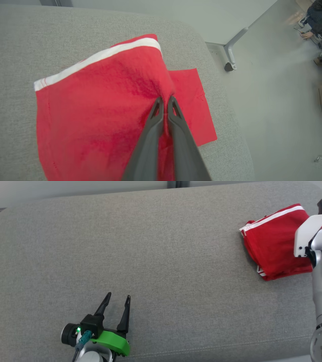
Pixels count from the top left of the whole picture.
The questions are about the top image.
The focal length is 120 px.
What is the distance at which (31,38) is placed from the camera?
20.1 cm

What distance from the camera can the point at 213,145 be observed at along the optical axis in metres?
0.226

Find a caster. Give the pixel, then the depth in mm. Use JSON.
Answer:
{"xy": [228, 67], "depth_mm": 971}

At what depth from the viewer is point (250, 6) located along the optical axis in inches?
26.02

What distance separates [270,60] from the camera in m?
1.259

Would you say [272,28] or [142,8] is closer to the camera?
[142,8]

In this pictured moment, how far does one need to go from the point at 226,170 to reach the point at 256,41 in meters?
1.553

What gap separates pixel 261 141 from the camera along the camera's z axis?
82.6cm

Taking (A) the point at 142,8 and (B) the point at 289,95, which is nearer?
(A) the point at 142,8

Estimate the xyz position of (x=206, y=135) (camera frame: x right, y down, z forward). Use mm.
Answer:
(79, 79, 215)

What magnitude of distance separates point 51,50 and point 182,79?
227mm

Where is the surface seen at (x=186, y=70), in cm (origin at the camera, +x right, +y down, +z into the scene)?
(5.2, -3.9, 24.6)

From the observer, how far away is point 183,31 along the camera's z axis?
0.357 m

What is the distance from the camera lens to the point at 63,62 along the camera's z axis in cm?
20.1

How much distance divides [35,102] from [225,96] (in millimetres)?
345

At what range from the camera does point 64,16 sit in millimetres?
246

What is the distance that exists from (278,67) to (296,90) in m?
0.284

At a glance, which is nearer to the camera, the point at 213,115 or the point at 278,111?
the point at 213,115
